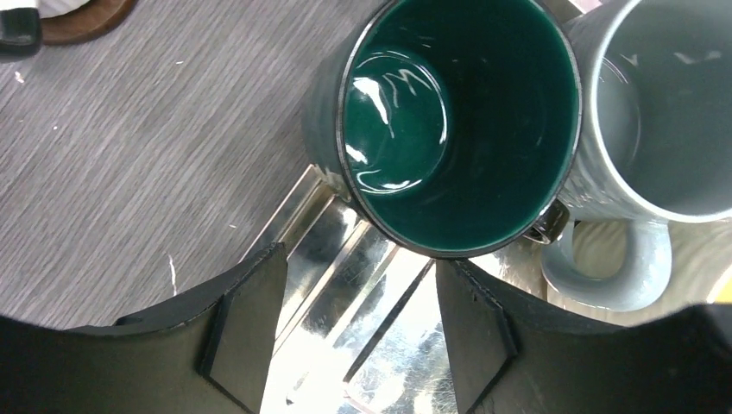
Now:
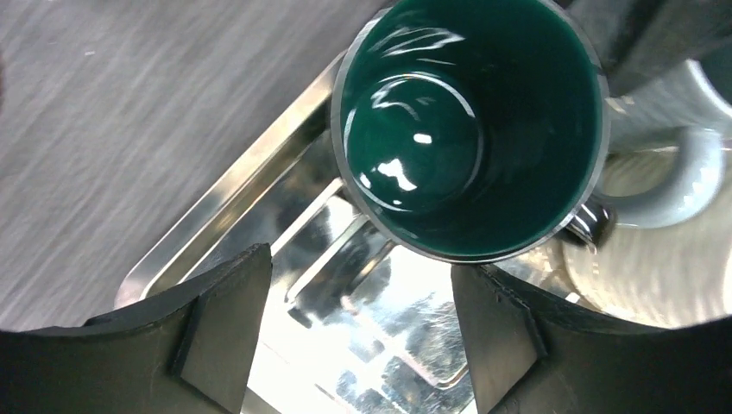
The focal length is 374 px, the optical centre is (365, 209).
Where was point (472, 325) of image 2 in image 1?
on the gripper
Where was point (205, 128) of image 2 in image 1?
[163, 191]
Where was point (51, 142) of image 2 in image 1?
[20, 211]
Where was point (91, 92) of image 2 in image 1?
[56, 163]
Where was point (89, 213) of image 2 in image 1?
[57, 275]
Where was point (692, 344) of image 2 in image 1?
on the gripper
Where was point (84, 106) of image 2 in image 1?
[50, 176]
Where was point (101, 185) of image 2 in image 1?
[68, 248]
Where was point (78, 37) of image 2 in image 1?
[43, 114]
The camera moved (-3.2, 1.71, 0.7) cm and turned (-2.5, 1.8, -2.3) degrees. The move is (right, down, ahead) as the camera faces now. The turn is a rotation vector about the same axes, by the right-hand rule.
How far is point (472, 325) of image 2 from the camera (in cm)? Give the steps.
Match in image 1: it moves with the camera, so can't triangulate
Depth by eye ≈ 11.8 cm
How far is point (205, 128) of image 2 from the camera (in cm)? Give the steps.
Match in image 1: (163, 191)
Lens distortion: small
With the camera's turn undone = (163, 191) rotated by (2.5, -1.8, 2.3) degrees = (148, 166)
Disparity in x = 148 - 205 = -57 px
Pixels from centre = 148 - 365 = -217 px
Depth = (focal length · move right - pixels from centre · move ahead) / disparity = (374 · (-3.2) - (-217) · 0.7) / (-57) = (-1196.8 - (-151.9)) / (-57) = -1044.9 / (-57) = 18.3 cm
